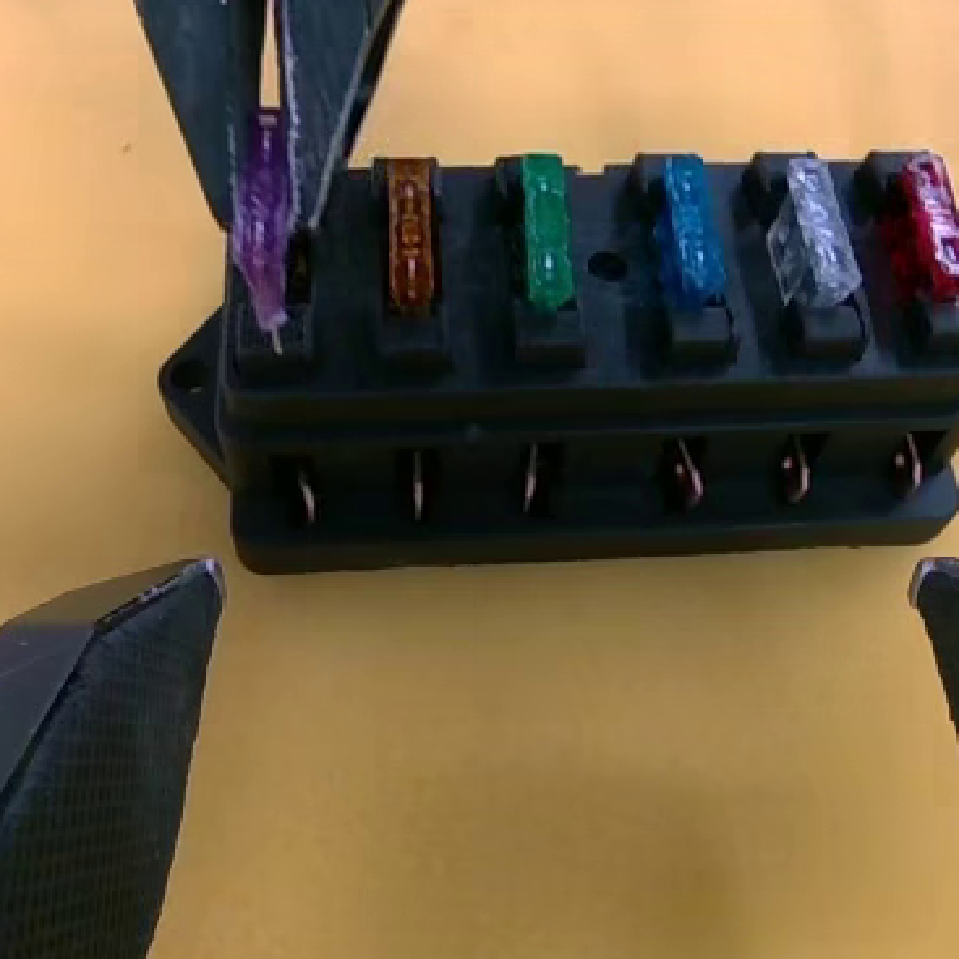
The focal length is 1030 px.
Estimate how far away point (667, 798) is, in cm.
11.9
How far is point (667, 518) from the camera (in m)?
0.128
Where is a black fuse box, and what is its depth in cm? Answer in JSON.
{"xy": [589, 385], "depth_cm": 11.5}
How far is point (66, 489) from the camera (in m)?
0.138
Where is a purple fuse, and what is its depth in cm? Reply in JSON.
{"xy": [265, 226], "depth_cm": 10.0}
